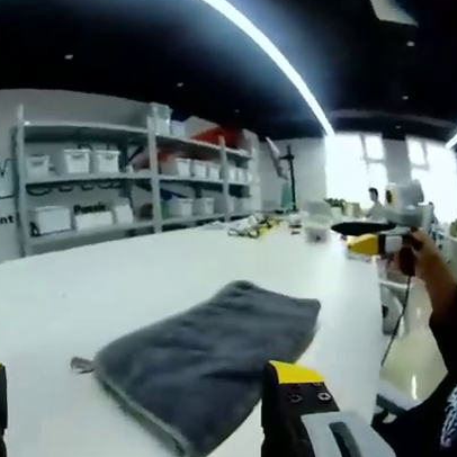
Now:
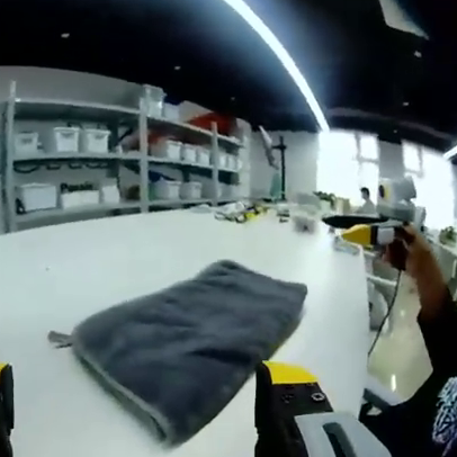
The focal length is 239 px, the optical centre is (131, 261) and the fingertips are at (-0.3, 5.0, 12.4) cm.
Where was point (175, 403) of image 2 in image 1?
[192, 424]
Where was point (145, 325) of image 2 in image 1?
[162, 350]
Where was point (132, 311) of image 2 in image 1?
[150, 336]
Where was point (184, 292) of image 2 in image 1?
[199, 314]
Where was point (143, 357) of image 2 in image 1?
[160, 381]
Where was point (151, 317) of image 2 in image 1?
[168, 342]
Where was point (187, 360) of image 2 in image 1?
[202, 383]
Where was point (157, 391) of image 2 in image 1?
[173, 413]
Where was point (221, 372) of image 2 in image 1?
[235, 392]
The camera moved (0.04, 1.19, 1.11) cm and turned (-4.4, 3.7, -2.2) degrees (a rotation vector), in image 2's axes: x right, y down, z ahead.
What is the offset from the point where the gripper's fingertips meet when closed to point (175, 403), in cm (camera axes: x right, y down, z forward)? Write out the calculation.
Same point in image 1: (192, 424)
Lens distortion: too large to triangulate
Depth by eye ≈ 16.0 cm
Right of the camera ≈ 3.4 cm
Down from the camera ≈ 11.1 cm
Offset = (right, down, depth) − fingertips = (3.4, 11.1, 16.0) − (-0.3, 5.0, 12.4) = (3.7, 6.1, 3.6) cm
If I closed now, would that point be between the fingertips? no
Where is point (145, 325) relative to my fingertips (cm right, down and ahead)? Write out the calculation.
Same point in image 1: (162, 350)
Lens distortion: small
Without the rotation = (162, 350) rotated by (4.4, -3.7, 2.2) degrees = (143, 330)
Shift in y = 330 − 325 = 5 px, too small to triangulate
Depth by eye ≈ 25.8 cm
Right of the camera ≈ 1.6 cm
Down from the camera ≈ 7.2 cm
Offset = (right, down, depth) − fingertips = (1.6, 7.2, 25.8) − (-0.3, 5.0, 12.4) = (1.9, 2.2, 13.4) cm
If I closed now, would that point be between the fingertips? no
